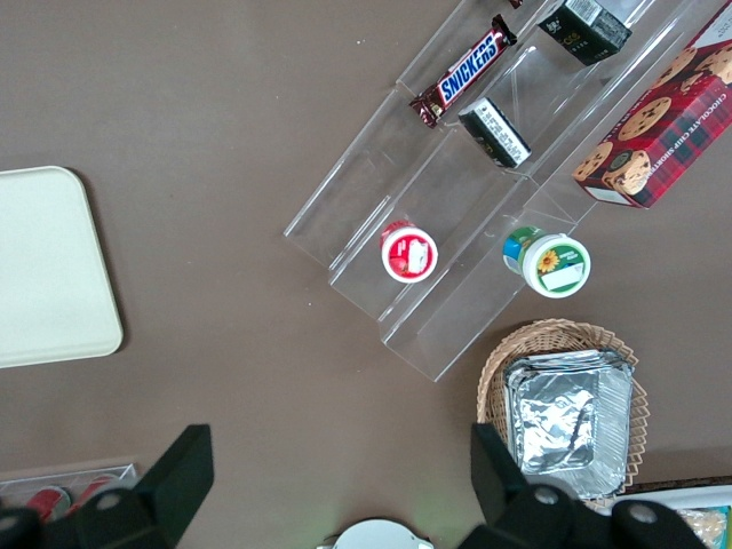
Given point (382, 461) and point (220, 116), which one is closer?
point (220, 116)

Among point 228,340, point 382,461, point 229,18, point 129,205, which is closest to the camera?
point 229,18

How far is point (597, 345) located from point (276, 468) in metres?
0.494

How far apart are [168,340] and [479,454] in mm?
593

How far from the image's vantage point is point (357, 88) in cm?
55.8

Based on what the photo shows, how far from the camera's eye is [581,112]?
52.4cm

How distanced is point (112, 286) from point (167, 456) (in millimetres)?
567

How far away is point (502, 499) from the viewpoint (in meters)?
0.107

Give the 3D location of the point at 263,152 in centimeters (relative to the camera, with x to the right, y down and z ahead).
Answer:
(-13.8, -14.9, 57.1)

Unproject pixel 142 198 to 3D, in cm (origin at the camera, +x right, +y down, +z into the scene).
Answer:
(-29.3, -9.3, 58.0)

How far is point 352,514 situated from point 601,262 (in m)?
0.527

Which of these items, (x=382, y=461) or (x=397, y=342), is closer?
(x=397, y=342)

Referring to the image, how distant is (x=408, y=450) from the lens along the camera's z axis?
686mm

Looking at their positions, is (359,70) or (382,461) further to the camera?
(382,461)

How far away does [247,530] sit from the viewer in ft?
2.340

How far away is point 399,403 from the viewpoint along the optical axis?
2.187 feet

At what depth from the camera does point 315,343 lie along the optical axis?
0.639m

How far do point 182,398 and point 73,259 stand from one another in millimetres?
236

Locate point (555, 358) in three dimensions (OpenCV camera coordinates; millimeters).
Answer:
(241, 116, 602)

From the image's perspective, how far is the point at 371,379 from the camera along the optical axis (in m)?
0.655

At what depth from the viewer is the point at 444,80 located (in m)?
0.464

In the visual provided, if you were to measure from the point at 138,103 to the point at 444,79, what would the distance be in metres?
0.366

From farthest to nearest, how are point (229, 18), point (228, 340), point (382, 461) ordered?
point (382, 461) → point (228, 340) → point (229, 18)
